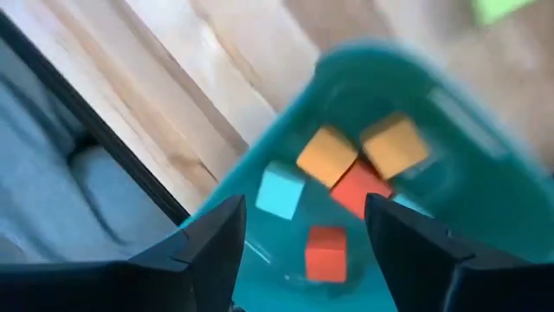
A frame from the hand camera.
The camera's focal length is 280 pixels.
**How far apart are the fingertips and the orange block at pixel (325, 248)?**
4.3 in

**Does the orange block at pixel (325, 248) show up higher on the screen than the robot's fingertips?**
no

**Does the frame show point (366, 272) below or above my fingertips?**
below

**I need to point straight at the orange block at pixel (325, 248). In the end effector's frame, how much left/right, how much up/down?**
right: 0.8 in; down: 3.1 in

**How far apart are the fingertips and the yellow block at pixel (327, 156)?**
2.7 in

